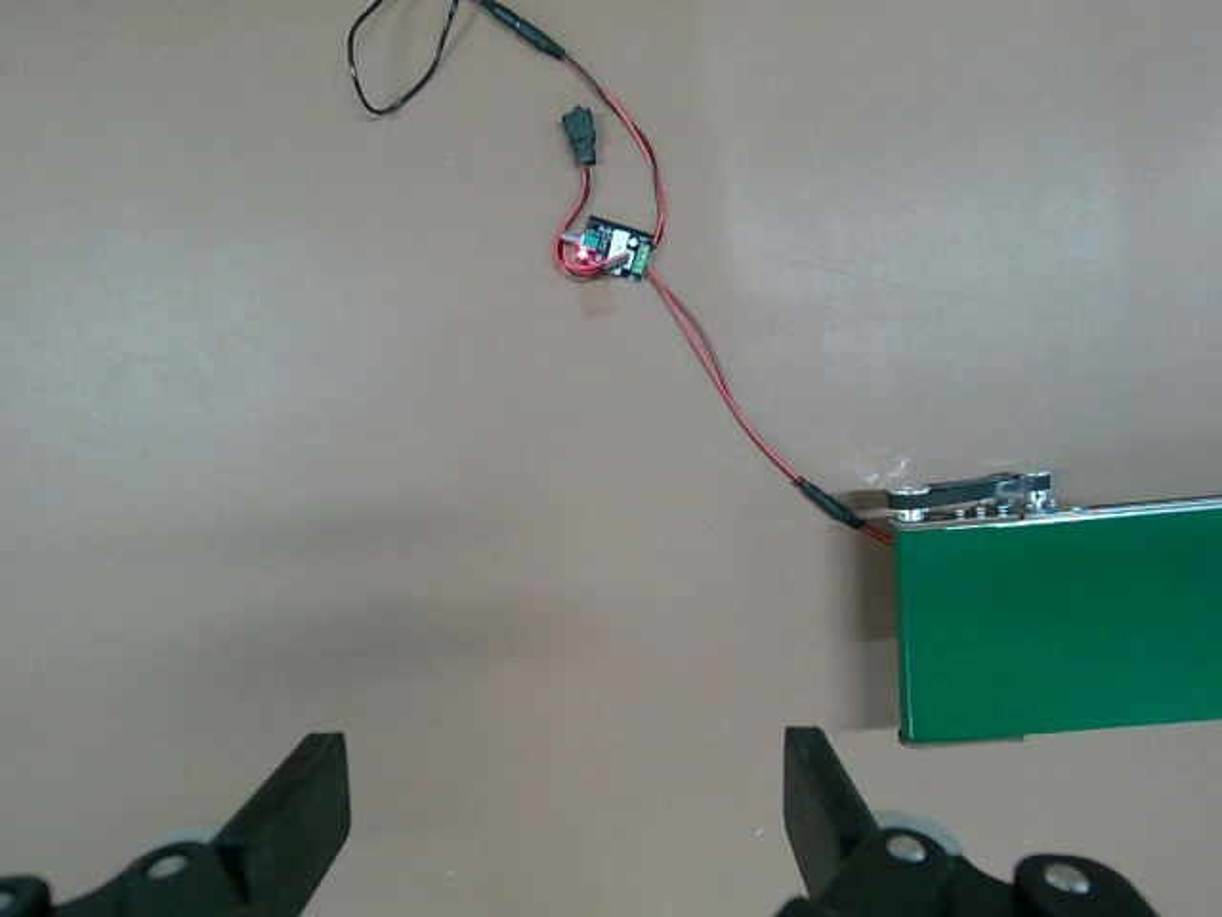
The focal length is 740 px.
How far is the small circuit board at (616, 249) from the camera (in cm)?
52.1
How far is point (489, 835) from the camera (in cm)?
58.8
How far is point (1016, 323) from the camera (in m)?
0.539
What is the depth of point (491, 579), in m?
0.565
